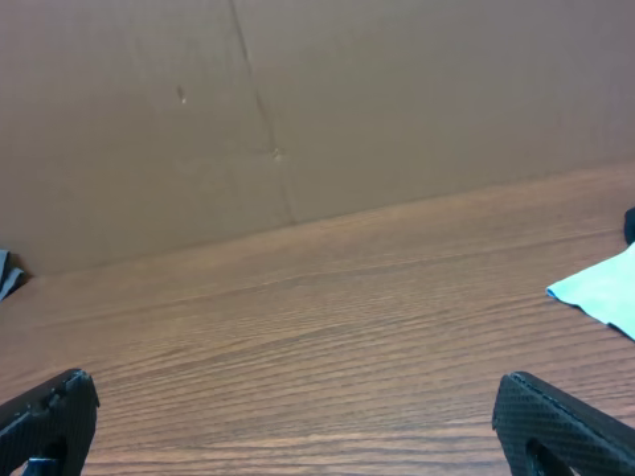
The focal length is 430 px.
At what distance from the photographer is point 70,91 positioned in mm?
564

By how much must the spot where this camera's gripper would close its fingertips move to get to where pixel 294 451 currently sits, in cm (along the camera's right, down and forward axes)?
(-1.1, 11.5, 20.4)

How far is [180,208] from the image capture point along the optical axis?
0.640 meters

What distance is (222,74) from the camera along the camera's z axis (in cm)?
55.0

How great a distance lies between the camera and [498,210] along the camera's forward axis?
1.758 feet

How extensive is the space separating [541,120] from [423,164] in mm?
155

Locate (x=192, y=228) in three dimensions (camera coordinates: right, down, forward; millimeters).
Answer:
(-194, -15, 655)

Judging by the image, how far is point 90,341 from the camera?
0.488 meters

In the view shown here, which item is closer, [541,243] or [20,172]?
[541,243]

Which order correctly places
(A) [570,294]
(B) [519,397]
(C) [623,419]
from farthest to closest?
1. (A) [570,294]
2. (C) [623,419]
3. (B) [519,397]

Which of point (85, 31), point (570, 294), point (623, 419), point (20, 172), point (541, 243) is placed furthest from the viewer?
point (20, 172)

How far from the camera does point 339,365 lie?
36.3 centimetres

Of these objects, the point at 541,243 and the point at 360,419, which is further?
the point at 541,243

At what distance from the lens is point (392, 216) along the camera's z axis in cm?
59.7

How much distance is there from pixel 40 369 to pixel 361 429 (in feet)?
1.241

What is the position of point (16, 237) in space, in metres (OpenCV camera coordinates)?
(-0.496, -0.001, 0.676)

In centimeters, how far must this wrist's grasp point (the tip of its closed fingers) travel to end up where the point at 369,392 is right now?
25.4

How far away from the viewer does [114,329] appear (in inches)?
19.72

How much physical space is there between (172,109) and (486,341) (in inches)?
18.70

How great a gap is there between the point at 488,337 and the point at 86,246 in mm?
613

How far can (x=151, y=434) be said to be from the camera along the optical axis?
0.342 m

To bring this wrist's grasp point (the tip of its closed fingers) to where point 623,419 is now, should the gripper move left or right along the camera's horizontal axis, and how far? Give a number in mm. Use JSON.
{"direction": "right", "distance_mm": 189}

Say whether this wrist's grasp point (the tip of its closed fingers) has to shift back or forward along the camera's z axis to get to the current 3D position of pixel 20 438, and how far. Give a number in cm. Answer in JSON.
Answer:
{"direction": "back", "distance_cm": 2.7}

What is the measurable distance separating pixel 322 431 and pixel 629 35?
0.562 m

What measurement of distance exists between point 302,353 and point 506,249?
24.1cm

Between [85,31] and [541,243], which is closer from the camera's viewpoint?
[541,243]

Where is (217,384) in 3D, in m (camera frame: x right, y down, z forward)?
(-0.089, 0.130, 0.377)
